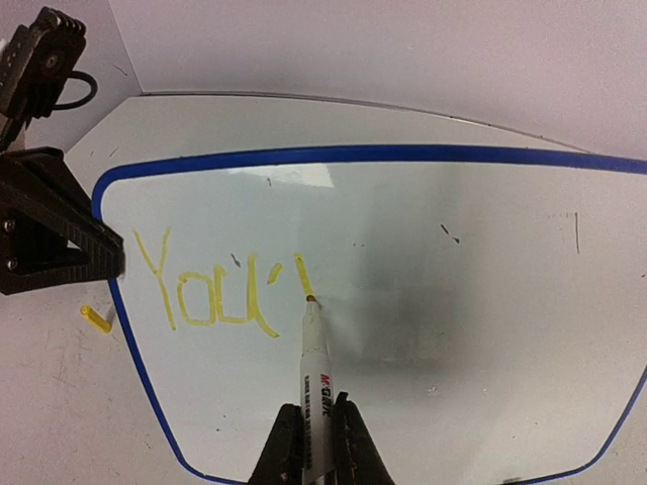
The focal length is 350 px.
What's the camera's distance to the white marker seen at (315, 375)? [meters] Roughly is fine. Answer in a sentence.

The range from the camera to the white marker seen at (315, 375) is 0.10 m.

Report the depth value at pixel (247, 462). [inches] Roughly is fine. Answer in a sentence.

Pixel (247, 462) has a depth from the camera of 7 in.

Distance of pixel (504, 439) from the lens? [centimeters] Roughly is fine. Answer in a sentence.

In camera coordinates, pixel (504, 439) has a depth of 16 cm.

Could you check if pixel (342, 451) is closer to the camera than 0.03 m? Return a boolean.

false

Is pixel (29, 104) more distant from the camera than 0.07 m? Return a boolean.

true

